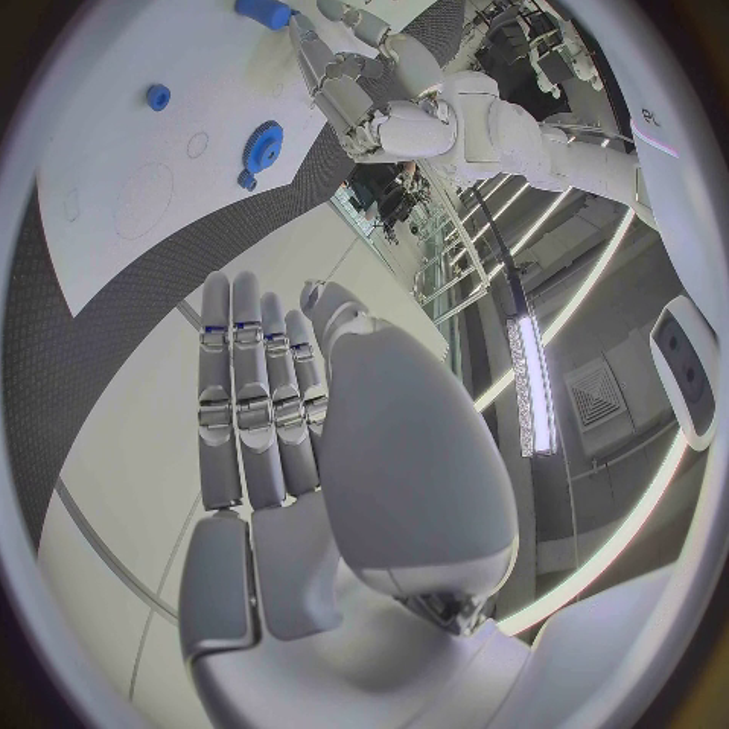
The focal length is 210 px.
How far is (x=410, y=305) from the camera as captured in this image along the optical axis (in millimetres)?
1188

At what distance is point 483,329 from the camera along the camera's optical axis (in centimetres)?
214.4

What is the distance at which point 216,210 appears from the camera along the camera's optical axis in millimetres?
206

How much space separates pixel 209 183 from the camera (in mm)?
157

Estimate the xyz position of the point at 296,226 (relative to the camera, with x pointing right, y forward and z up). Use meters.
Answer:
(-0.336, 0.891, 0.551)

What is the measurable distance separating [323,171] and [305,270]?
1.680 feet

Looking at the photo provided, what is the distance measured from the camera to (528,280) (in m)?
2.027

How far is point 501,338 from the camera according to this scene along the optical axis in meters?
1.952

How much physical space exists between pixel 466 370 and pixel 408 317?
1281mm

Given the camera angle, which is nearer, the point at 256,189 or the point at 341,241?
the point at 256,189

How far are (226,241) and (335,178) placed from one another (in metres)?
0.464

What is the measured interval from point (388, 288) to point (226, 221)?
3.173ft

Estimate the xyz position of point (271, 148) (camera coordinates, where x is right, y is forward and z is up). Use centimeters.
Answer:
(-11.3, 18.3, 21.5)

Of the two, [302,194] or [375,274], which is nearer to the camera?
[302,194]

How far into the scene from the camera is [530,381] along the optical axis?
501 mm

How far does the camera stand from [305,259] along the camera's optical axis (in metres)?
0.920

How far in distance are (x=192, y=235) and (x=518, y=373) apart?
792 mm

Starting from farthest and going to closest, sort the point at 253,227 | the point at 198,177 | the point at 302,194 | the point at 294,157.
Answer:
the point at 302,194 → the point at 253,227 → the point at 294,157 → the point at 198,177

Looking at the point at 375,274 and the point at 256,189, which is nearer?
the point at 256,189

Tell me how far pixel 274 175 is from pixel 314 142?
3.75 inches

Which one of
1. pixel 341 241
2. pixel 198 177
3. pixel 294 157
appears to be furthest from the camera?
pixel 341 241

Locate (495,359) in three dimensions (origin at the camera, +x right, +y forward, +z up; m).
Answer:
(1.388, 1.922, 0.036)

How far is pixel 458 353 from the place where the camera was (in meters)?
2.061
